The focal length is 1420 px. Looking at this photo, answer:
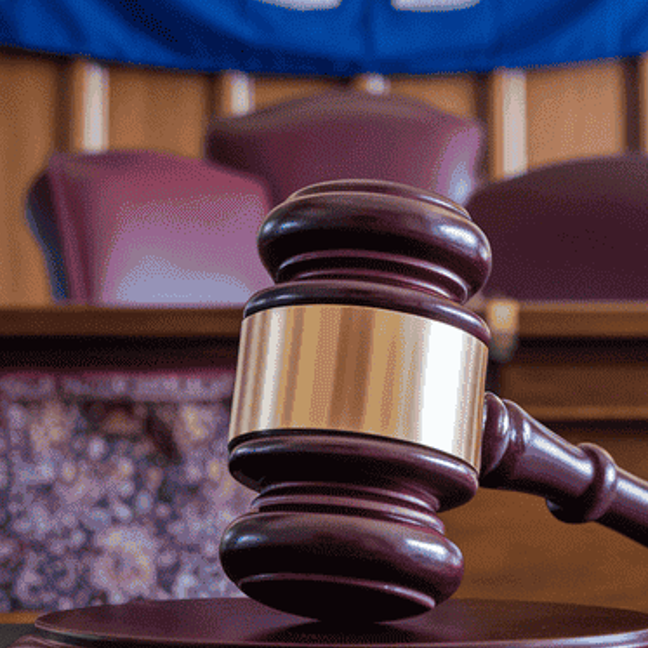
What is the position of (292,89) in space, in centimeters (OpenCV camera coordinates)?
(-9, -64, 389)

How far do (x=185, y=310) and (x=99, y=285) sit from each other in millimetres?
912

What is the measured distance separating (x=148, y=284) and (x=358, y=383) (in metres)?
2.19

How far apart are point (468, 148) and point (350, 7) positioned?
3.33ft

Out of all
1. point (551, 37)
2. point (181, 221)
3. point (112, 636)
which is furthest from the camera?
point (551, 37)

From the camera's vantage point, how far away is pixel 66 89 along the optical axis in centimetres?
387

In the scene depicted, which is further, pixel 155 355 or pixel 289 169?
pixel 289 169

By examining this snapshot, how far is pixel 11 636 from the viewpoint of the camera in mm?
639

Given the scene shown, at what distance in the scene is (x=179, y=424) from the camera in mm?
1604

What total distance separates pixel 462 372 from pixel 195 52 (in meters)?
3.55

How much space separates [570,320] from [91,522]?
574 mm

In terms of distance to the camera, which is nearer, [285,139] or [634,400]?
[634,400]

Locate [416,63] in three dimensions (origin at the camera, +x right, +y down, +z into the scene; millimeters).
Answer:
(248, -702, 3804)

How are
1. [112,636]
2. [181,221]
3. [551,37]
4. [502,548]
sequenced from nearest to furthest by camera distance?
[112,636], [502,548], [181,221], [551,37]

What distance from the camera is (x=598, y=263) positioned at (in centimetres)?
240

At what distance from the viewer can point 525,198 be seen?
2.51 m

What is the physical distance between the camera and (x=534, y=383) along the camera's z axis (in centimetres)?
158

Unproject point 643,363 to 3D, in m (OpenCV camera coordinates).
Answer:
(0.35, 0.04, 1.57)

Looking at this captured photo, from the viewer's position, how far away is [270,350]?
36 centimetres

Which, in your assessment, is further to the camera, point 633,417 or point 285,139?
point 285,139

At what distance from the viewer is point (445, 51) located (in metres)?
3.80

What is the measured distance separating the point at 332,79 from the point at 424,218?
358 centimetres

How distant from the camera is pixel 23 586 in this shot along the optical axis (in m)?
1.57
